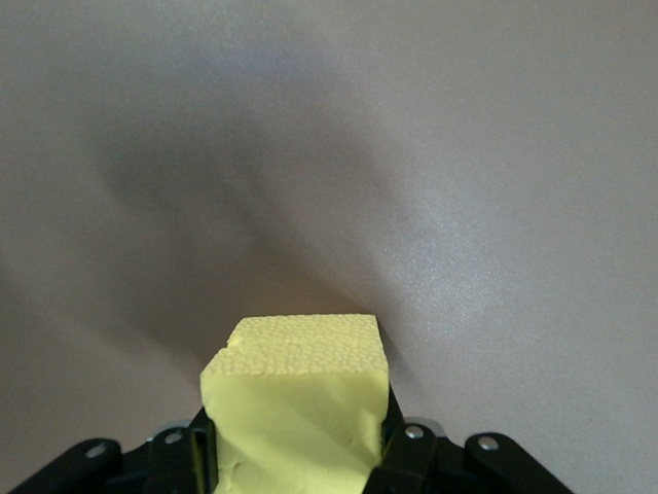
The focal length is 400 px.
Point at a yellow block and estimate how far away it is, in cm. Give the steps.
Location: (295, 390)
Edges: (204, 404), (387, 404)
Size in the image = 387 - 204 = 183 px
Real size ≈ 5.6 cm
Depth = focal length * real size / size in the image = 400 * 5.6 / 183 = 12.2 cm
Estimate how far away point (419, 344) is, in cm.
17.4
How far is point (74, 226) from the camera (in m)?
0.17
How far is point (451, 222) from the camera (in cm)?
16.6
